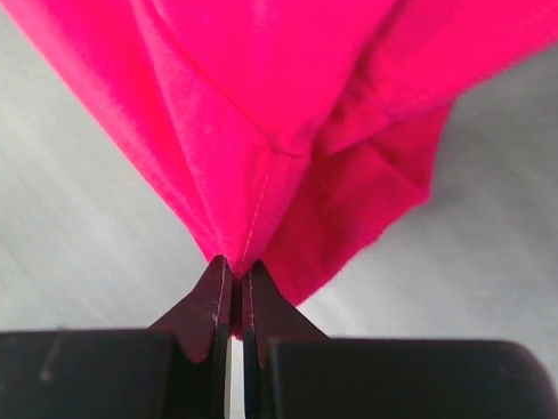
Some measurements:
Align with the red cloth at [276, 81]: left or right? right
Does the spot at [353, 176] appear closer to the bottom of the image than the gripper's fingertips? no
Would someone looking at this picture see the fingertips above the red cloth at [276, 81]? no
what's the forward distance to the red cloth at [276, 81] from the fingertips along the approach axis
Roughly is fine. 3 cm
